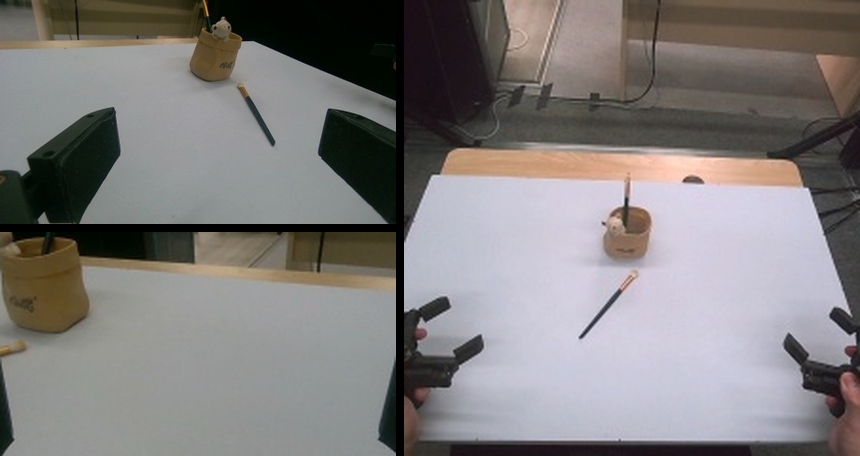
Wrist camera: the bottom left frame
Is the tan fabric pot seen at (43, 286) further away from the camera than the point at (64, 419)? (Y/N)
Y.
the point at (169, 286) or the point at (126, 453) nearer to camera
The point at (126, 453).
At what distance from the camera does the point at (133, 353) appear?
0.322 m.
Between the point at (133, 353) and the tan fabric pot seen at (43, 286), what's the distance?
0.108 m.
